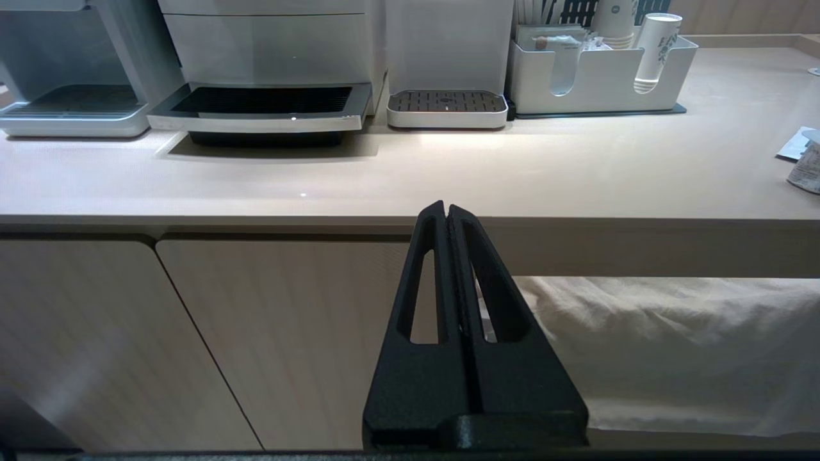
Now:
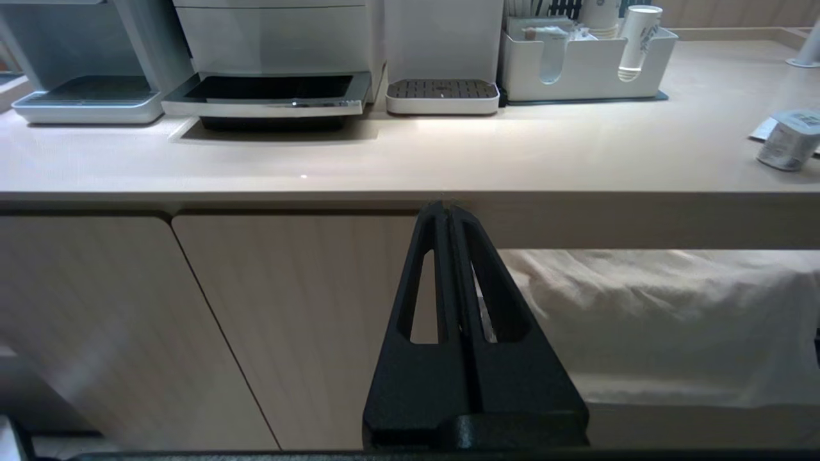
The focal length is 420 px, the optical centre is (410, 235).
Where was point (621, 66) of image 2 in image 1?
[637, 78]
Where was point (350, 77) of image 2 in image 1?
[348, 89]
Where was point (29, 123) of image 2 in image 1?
[9, 136]
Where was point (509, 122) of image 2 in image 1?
[517, 137]
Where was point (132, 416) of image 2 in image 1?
[121, 438]
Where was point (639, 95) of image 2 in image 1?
[655, 108]
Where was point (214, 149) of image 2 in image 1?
[204, 166]
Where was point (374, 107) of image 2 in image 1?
[374, 120]
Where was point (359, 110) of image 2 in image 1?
[358, 125]
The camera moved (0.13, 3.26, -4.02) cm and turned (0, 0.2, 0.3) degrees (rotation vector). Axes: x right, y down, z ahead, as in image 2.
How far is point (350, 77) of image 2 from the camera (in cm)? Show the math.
Same point in image 1: (348, 89)
Lens distortion: small
With the camera's turn undone = (348, 89) rotated by (0, -0.2, -0.3) degrees = (346, 89)
Disparity in y = 89 − 77 = 12 px
Pixels from centre = 89 − 235 = -146 px
Depth = (focal length × move down − pixels from centre × move ahead) ÷ disparity = (420 × 3.26 − (-146) × (-4.02)) ÷ 12 = (1369.2 − 586.92) ÷ 12 = 782.28 ÷ 12 = 65.2 cm
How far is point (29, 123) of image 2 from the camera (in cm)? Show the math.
Same point in image 1: (9, 136)
Lens distortion: small
With the camera's turn undone = (9, 136) rotated by (0, -0.2, -0.3) degrees = (6, 138)
Disparity in x = 6 − 29 = -23 px
Pixels from centre = 6 − 410 = -404 px
Depth = (focal length × move right − pixels from centre × move ahead) ÷ disparity = (420 × 0.13 − (-404) × (-4.02)) ÷ (-23) = (54.6 − 1624.08) ÷ (-23) = -1569.48 ÷ (-23) = 68.2 cm
